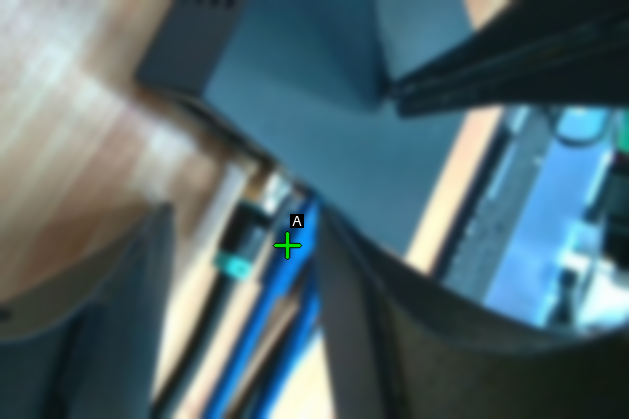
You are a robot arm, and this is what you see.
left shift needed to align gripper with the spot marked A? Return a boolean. False
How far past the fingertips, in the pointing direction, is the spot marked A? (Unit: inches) 0.4
